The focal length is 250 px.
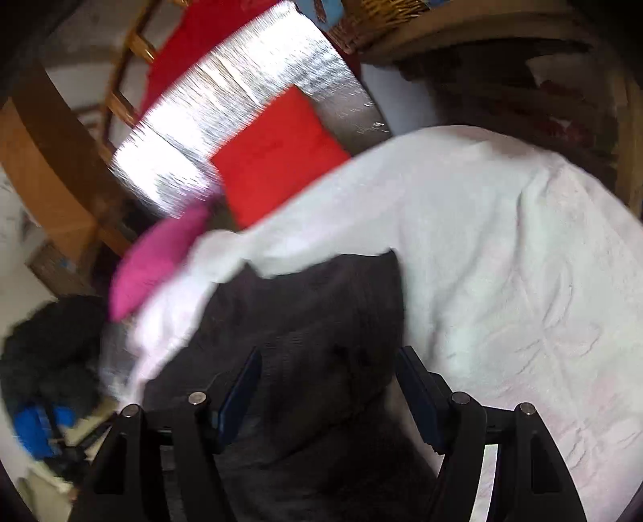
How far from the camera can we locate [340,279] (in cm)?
20.9

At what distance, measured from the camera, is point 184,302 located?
21.56 inches

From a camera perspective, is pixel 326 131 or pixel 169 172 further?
pixel 169 172

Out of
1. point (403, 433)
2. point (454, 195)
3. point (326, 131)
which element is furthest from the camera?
point (326, 131)

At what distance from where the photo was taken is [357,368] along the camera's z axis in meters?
0.15

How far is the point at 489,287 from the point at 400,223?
14.6cm

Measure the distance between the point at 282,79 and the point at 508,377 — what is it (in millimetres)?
895

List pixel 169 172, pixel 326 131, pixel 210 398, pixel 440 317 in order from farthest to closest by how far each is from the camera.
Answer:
pixel 169 172, pixel 326 131, pixel 440 317, pixel 210 398

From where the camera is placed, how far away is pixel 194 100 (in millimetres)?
590

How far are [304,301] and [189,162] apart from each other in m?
0.85

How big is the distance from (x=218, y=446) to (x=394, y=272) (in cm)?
16.2

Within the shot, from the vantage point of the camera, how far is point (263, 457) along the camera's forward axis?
0.14 m

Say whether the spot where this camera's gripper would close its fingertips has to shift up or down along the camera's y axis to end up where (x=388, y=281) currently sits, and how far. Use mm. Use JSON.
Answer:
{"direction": "up", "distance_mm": 37}

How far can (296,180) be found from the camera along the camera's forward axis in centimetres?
62.9

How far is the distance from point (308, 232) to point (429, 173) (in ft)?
0.71

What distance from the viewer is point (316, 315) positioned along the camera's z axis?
8.05 inches

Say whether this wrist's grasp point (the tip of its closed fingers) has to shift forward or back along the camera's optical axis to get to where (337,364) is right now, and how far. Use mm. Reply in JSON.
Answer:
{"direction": "forward", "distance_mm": 31}

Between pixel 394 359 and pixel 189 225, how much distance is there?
72.5 cm

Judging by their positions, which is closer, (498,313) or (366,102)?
(498,313)

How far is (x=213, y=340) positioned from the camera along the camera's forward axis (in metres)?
0.33

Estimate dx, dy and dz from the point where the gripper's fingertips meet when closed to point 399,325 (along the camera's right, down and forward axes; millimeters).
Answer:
(49, -7, 32)

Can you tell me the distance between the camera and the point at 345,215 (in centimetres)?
37.0

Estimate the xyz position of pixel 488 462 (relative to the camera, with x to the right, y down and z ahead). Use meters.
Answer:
(0.105, 0.116, 0.099)

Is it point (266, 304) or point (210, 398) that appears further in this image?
point (266, 304)

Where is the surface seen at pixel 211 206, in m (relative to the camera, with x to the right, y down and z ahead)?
(-0.452, -0.300, 0.877)

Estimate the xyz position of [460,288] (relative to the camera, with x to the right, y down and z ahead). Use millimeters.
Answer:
(117, 6, 191)

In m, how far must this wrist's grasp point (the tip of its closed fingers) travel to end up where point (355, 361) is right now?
0.04
